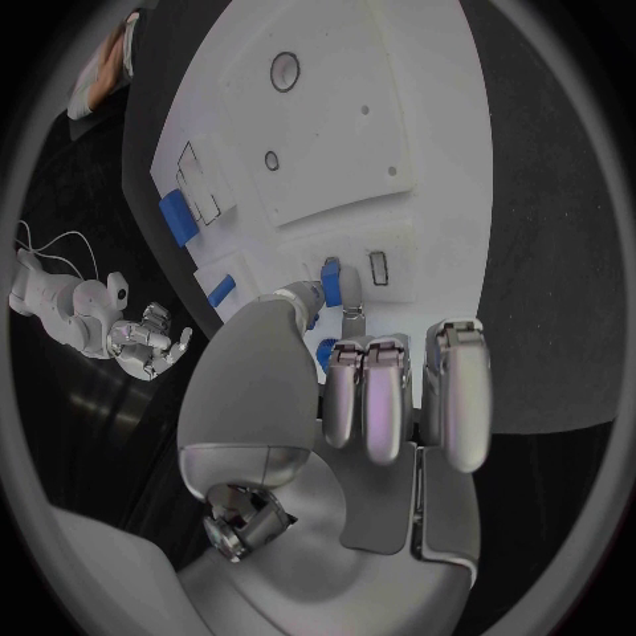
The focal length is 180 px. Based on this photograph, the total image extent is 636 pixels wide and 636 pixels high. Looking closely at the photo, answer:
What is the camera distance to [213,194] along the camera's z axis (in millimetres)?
131

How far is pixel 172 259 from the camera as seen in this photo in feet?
0.937

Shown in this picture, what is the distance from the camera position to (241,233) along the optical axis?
17.0 centimetres

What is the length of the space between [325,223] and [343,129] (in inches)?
2.26

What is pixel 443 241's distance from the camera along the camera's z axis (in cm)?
9.6

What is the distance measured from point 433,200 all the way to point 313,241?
89 millimetres

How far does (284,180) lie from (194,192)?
0.116m

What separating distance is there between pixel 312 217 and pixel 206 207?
0.110 m

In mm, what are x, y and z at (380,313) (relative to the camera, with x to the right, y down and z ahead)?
(54, -5, 156)

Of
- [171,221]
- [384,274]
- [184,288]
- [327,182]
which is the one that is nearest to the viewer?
[327,182]

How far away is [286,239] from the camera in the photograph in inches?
5.97

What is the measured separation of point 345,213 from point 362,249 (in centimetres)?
2.4

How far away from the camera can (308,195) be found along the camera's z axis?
0.112m

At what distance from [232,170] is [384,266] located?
14.8cm

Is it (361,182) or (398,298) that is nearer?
(361,182)

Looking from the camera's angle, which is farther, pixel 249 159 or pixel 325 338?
pixel 325 338

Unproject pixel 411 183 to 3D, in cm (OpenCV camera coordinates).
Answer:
(5.1, -6.2, 8.2)

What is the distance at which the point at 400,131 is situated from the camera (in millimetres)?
69

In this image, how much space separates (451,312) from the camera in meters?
0.120

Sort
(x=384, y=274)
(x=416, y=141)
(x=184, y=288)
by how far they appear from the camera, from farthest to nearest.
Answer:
(x=184, y=288), (x=384, y=274), (x=416, y=141)

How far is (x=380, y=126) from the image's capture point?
0.070 metres

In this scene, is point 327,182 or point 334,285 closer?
point 327,182

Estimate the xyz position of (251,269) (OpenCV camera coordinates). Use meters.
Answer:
(-0.082, -0.047, 0.197)
